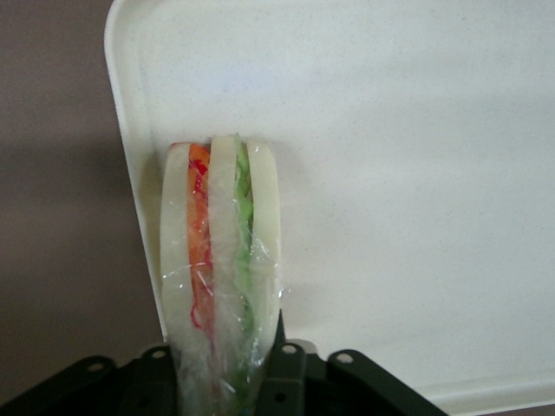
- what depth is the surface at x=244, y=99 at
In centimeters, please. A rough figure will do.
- About 17 cm.
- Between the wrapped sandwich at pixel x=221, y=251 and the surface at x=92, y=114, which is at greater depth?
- The surface at x=92, y=114.
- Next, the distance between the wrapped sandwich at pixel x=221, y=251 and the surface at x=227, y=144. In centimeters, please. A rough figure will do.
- About 6 cm.
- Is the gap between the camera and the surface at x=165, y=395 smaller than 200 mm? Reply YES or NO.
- YES.
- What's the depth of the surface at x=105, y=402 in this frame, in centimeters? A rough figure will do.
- About 10 cm.
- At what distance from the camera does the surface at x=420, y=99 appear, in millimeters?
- About 175 mm.
